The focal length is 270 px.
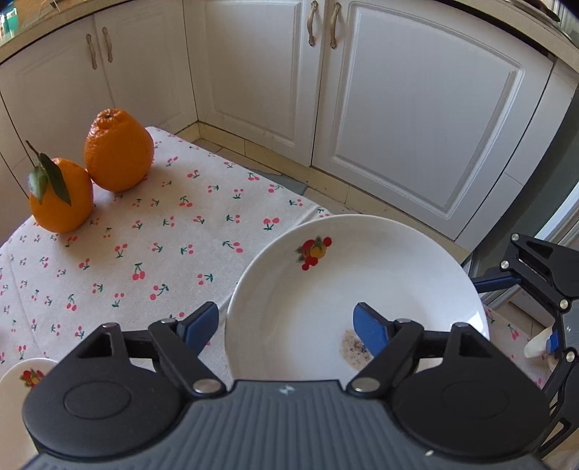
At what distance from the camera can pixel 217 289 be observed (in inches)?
7.94

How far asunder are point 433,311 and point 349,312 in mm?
64

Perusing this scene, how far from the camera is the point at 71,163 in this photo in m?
0.20

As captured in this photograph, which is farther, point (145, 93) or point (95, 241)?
point (145, 93)

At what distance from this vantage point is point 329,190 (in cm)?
100.5

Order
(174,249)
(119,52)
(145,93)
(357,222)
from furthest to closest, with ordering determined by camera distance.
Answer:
(145,93) > (119,52) > (174,249) > (357,222)

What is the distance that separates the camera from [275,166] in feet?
3.56

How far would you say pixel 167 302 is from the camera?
0.19 m

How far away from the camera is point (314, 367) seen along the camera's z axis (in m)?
0.16

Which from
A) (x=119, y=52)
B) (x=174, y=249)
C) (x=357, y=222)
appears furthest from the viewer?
(x=119, y=52)

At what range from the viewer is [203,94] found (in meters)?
1.03

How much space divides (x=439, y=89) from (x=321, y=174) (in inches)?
21.37

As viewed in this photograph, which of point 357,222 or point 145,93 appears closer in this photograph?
point 357,222

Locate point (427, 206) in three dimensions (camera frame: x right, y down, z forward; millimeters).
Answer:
(453, -118, 783)

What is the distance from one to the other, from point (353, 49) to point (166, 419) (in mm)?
789

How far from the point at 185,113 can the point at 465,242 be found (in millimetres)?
1271

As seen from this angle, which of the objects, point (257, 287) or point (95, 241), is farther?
point (95, 241)

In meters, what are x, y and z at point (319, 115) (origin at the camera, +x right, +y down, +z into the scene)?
(0.105, -0.410, 0.795)

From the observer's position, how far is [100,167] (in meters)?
0.22

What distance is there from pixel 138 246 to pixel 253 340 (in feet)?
0.48

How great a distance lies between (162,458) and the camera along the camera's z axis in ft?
0.11

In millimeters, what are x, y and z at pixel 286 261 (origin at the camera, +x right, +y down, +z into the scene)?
(0, 12, 179)

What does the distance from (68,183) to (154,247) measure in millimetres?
112
